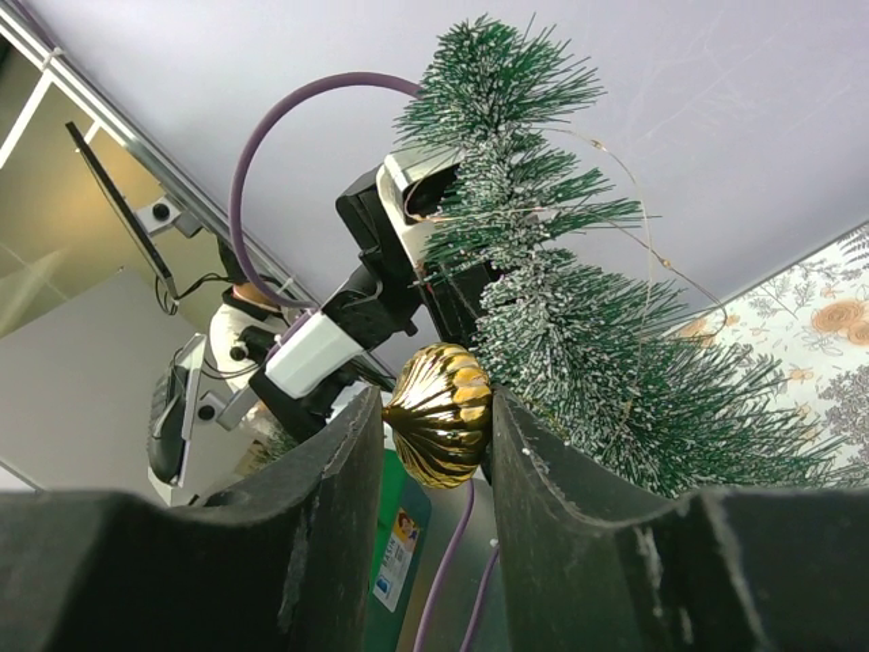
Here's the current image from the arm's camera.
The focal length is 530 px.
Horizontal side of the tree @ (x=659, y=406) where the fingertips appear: left
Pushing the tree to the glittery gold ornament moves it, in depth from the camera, closer
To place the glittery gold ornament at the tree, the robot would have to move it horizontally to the right in the image.
